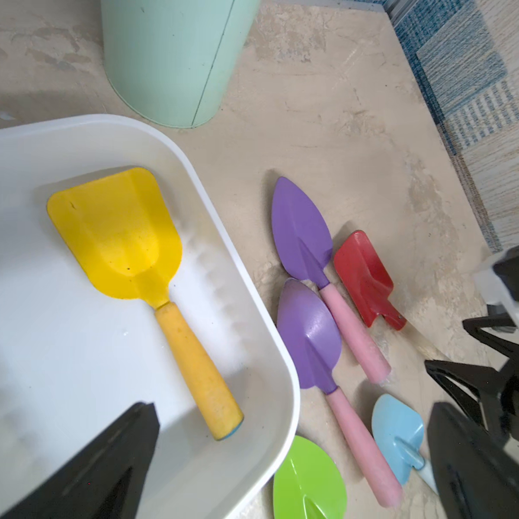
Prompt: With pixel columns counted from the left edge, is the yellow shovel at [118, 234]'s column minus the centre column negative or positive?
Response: negative

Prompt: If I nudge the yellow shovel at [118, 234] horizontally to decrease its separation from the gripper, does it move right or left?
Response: right

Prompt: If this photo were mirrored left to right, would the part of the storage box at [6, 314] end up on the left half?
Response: no

